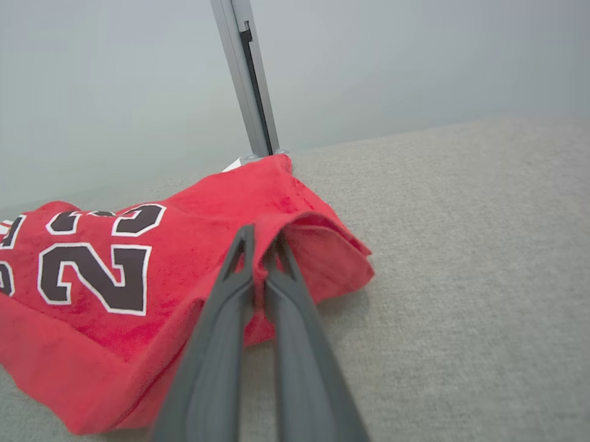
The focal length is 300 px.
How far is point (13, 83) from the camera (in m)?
0.635
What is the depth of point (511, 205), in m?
0.210
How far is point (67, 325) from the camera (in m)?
0.178
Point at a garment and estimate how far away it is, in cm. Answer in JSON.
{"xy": [90, 280], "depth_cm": 18.5}
